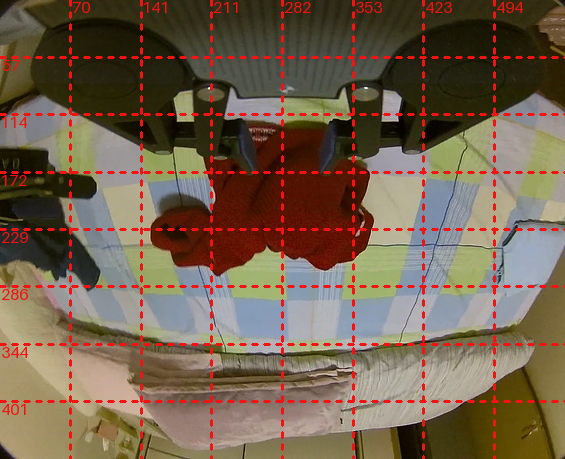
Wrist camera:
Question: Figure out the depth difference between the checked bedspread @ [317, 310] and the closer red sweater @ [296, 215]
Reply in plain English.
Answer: The gap is 26.0 centimeters.

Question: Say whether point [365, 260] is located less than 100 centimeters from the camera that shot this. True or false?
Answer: true

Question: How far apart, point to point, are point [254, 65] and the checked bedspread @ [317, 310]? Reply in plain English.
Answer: The distance is about 67.9 centimeters.

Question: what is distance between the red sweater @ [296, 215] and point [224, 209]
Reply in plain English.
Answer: Around 14.6 centimeters, point to point.

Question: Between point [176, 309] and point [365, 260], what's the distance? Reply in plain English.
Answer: It's about 54.0 centimeters.

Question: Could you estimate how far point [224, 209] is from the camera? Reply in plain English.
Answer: Maybe 48.4 centimeters.

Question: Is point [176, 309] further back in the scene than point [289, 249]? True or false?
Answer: true

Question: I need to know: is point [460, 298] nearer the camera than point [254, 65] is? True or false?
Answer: false

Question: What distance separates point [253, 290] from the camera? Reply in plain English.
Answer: Estimated at 65.3 centimeters.

